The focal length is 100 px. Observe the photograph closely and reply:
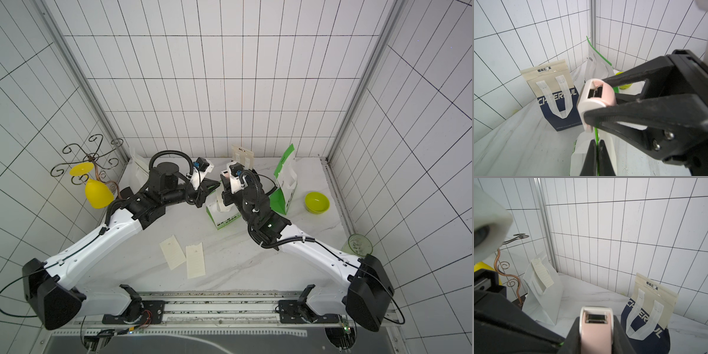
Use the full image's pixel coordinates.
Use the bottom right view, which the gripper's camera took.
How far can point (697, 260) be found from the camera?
356mm

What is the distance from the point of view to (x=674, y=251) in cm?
38.3

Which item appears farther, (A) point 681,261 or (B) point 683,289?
(B) point 683,289

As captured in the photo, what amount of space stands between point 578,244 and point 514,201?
382 millimetres

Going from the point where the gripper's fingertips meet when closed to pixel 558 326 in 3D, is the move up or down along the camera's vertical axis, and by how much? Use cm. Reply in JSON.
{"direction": "down", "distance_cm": 19.6}

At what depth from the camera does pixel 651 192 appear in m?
0.356

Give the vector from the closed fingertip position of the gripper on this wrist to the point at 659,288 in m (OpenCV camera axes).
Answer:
(0.169, 0.001, 0.145)

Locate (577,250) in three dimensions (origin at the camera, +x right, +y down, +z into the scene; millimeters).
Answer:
(-86, -97, 652)

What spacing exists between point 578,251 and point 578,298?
277 millimetres

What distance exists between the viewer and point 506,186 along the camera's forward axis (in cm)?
49.2

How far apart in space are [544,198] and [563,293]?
0.567 m

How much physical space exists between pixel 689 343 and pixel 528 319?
55.8 cm

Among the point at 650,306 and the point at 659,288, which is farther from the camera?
the point at 650,306

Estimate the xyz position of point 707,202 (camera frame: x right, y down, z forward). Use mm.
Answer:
(370, -188, 292)

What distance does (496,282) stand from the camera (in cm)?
11.2

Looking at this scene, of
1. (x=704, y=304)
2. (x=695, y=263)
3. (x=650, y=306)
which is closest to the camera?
(x=650, y=306)

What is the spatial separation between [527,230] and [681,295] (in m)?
0.877

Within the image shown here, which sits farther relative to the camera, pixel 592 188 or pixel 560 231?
pixel 560 231

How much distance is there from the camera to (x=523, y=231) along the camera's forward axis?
1.944ft

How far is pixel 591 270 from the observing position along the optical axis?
654 millimetres

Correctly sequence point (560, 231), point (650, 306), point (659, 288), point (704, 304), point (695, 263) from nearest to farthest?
point (659, 288)
point (650, 306)
point (695, 263)
point (704, 304)
point (560, 231)

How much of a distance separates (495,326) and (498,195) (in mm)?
642

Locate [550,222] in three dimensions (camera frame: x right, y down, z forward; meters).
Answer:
(-0.278, -0.275, 0.691)

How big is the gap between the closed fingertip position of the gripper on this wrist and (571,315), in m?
0.435

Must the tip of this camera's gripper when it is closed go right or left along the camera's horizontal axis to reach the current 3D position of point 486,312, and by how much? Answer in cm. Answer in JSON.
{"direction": "left", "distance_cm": 8.0}

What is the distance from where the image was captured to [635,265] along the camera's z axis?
1.611ft

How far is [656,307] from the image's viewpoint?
24.9 centimetres
